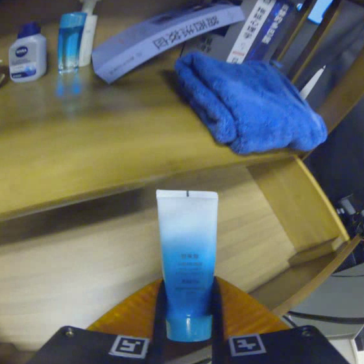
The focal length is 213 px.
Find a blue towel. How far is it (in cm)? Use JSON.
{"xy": [250, 105], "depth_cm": 18.6}
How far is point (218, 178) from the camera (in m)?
0.35
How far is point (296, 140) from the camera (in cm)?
21.7
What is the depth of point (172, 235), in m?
0.12
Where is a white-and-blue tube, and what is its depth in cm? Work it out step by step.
Location: (187, 246)
Edge pixels: (162, 265), (215, 267)
Apparent size = sqrt((215 - 162)^2 + (267 - 265)^2) = 53 px
True size ≈ 3.2 cm
Distance from the camera = focal length * true size / apparent size = 213 * 3.2 / 53 = 12.9 cm
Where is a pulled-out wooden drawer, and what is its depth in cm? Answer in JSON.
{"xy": [56, 273], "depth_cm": 20.6}
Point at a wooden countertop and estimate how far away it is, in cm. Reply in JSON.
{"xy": [43, 149], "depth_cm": 15.5}
